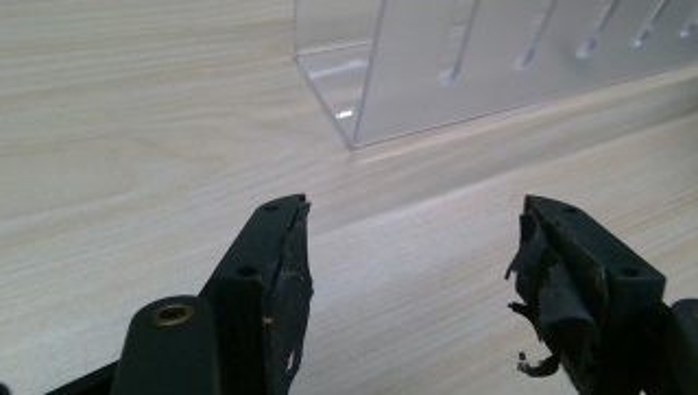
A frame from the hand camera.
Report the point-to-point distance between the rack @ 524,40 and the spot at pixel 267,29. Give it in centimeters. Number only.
12.4
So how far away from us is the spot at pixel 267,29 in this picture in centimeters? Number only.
23.8
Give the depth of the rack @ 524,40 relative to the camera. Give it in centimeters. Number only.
18.5
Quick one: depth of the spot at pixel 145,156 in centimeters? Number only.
17.9
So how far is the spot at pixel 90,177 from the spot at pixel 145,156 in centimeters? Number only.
1.9
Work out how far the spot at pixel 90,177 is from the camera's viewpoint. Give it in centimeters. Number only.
17.0
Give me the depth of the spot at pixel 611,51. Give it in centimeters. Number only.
22.0
